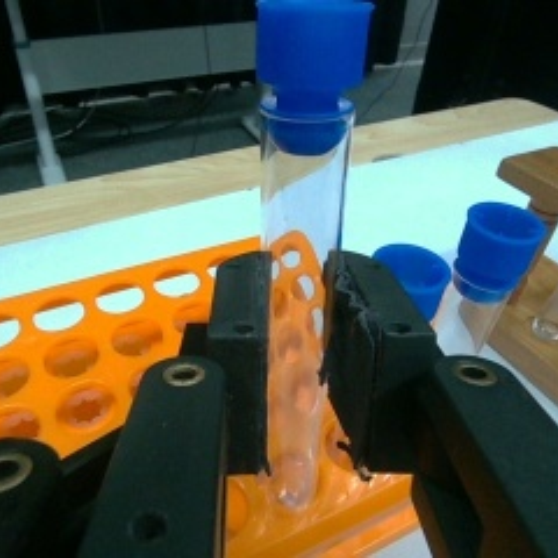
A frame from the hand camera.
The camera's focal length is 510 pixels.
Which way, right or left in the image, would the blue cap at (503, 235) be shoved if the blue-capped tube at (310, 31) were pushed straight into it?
right
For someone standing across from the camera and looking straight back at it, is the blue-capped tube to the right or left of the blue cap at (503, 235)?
right
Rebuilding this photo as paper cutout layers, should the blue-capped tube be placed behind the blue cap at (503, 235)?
no
